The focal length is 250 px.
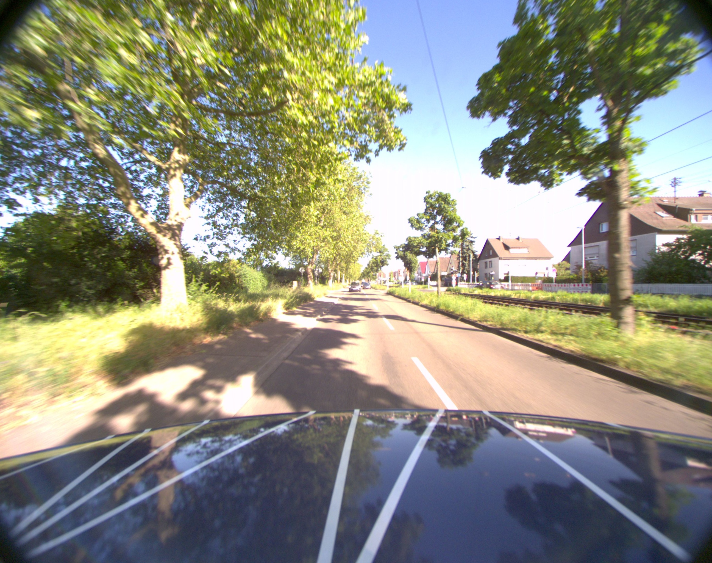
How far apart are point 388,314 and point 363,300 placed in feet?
33.1

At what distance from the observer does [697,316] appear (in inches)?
381

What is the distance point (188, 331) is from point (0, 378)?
3110mm

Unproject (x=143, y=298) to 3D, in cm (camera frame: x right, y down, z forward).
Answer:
(-1035, 67, 1211)

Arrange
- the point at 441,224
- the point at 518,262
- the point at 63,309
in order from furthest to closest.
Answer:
the point at 518,262, the point at 441,224, the point at 63,309

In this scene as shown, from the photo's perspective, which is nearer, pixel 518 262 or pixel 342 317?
pixel 342 317

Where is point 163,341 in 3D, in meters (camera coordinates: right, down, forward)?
(-4.14, 1.22, 5.35)

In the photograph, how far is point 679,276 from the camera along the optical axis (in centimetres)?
2020

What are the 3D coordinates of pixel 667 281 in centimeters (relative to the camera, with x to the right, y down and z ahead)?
(2586, -21, 2087)

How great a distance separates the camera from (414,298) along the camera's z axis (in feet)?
58.3

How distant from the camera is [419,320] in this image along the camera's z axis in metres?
10.5

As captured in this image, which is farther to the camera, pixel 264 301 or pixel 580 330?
pixel 264 301

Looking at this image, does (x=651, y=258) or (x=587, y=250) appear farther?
(x=587, y=250)

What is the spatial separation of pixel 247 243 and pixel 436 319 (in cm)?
875

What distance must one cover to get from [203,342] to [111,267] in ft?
26.7

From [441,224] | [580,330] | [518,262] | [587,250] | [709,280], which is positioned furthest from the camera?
[518,262]

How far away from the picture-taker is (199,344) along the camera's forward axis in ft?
17.9

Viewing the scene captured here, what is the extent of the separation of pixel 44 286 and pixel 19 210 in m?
2.80

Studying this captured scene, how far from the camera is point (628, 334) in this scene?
4.89m

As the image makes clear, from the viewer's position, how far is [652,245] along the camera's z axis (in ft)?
84.6

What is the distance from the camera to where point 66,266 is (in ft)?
29.1

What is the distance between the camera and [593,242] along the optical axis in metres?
32.2

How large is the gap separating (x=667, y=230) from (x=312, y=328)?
36.9 m
